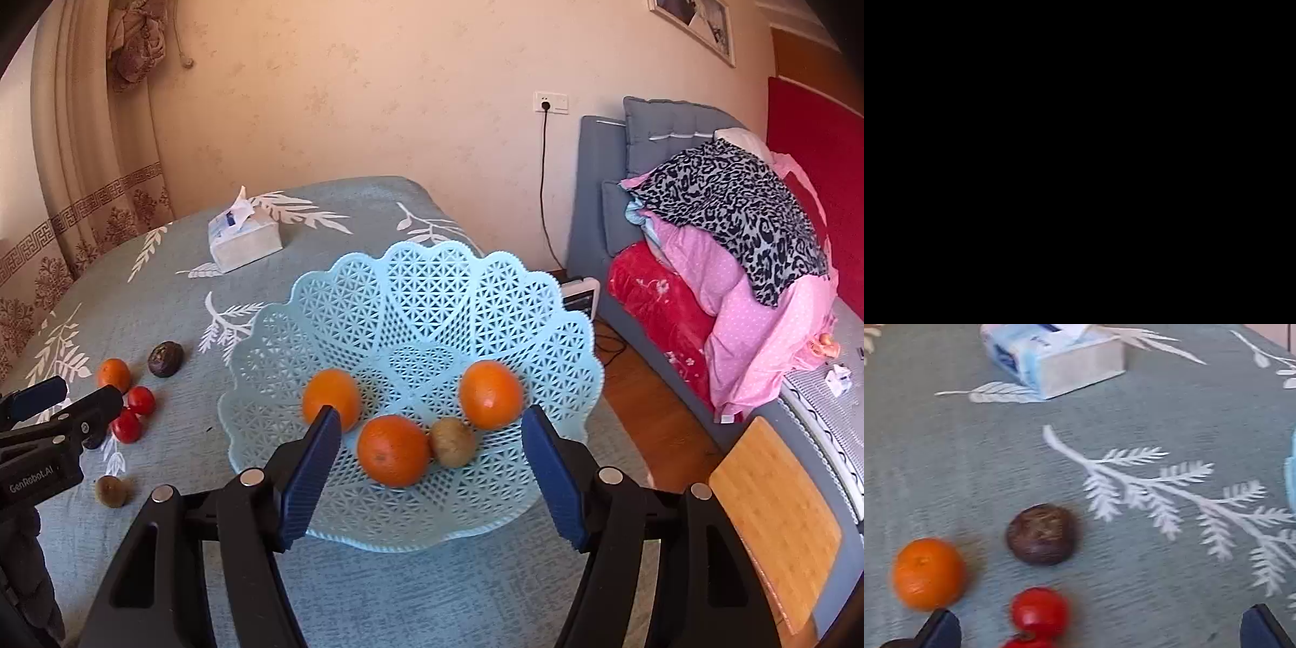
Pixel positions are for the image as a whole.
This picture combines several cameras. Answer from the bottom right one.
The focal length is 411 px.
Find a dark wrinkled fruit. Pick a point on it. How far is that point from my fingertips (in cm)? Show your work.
Where the fingertips would meet: at (1098, 607), depth ≈ 13.1 cm
Dark wrinkled fruit: at (1042, 534), depth ≈ 22.1 cm
Forward = object depth - fingertip depth = 22.1 - 13.1 = 9.0 cm
Right of the fingertips ≈ -3.1 cm
Down from the fingertips ≈ -1.6 cm
Total distance = √(forward² + right² + down²) = √(9.0² + (-3.1)² + (-1.6)²) = 9.7 cm
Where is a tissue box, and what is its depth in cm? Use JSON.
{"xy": [1052, 354], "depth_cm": 33.2}
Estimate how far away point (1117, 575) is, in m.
0.225
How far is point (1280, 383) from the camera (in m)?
0.385
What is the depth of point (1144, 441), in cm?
31.4
